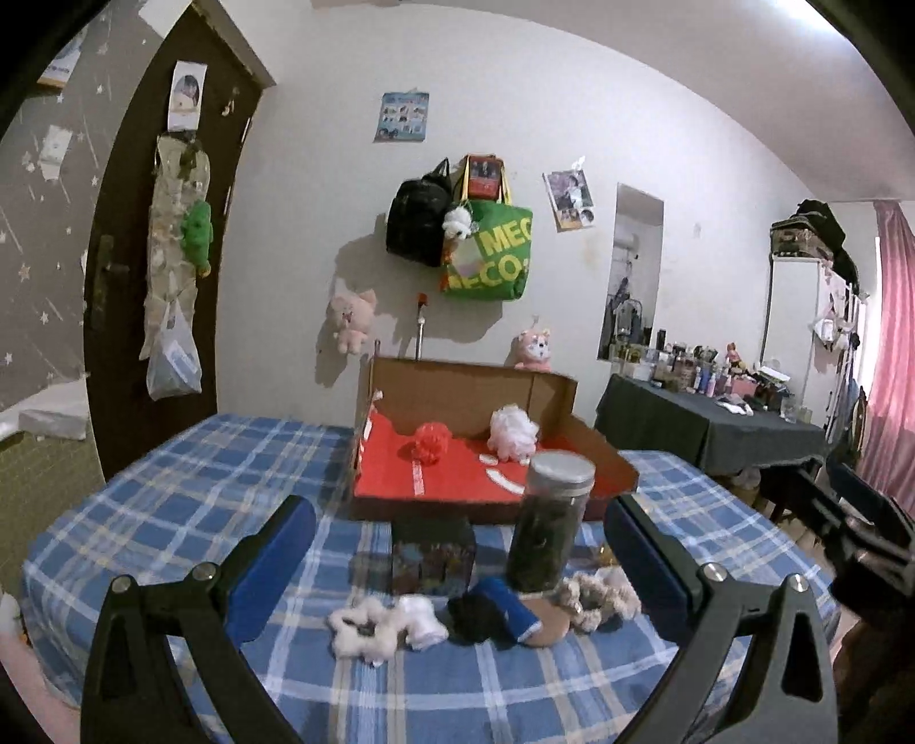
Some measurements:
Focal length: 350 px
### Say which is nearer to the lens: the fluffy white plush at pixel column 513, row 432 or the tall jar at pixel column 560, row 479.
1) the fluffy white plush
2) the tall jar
2

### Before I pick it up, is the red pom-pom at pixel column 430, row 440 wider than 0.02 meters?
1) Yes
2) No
1

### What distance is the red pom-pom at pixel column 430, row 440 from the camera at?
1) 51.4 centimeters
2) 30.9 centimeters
1

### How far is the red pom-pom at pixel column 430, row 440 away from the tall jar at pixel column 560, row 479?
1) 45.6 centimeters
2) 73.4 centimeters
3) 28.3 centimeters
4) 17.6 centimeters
3

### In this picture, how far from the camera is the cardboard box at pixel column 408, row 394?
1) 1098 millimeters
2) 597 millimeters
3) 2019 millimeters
2

